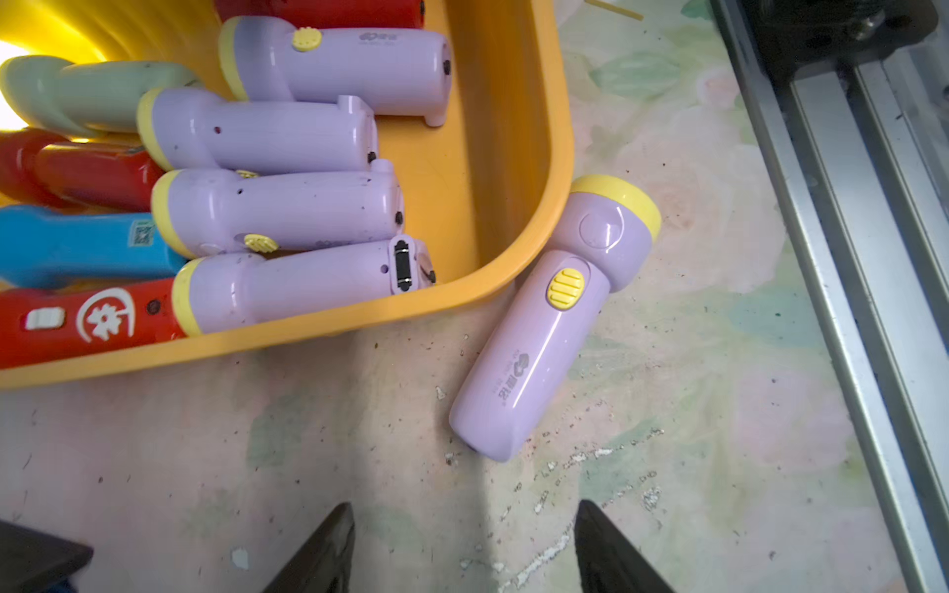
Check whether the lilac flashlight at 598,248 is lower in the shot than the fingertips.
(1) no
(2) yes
(1)
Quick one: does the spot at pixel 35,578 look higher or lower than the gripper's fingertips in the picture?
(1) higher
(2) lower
(2)
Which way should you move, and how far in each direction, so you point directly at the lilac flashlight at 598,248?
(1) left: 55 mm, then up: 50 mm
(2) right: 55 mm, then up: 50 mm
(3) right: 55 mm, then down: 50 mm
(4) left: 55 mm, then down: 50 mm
(2)
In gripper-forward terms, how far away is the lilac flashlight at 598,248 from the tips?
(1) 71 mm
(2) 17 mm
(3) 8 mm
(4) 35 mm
(1)
